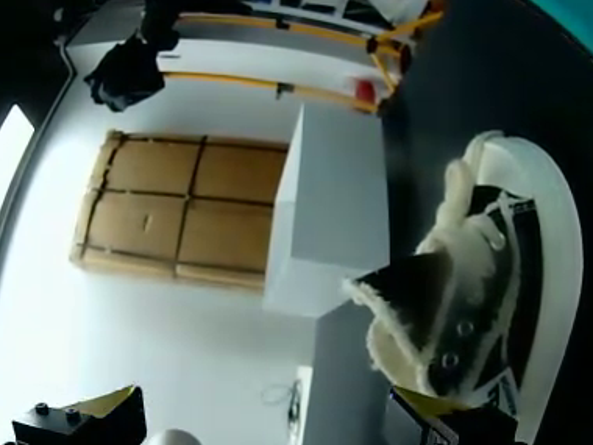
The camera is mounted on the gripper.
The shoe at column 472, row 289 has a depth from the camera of 6 in.
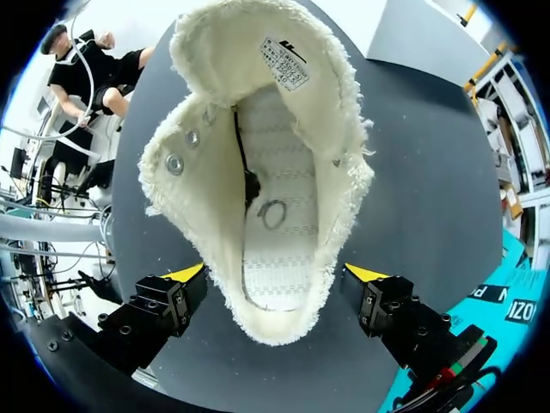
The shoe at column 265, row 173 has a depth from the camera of 6 in.
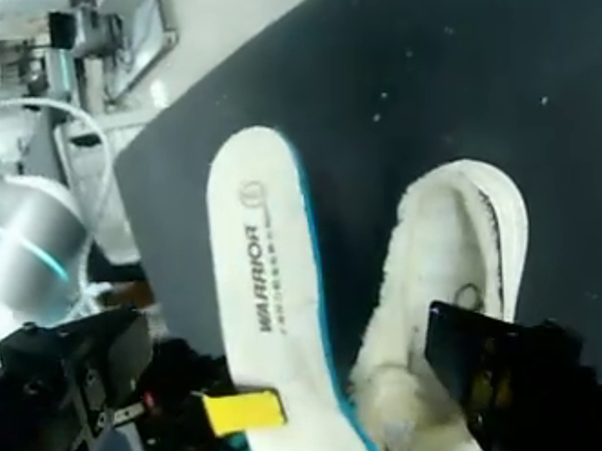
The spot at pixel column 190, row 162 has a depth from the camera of 18 in.
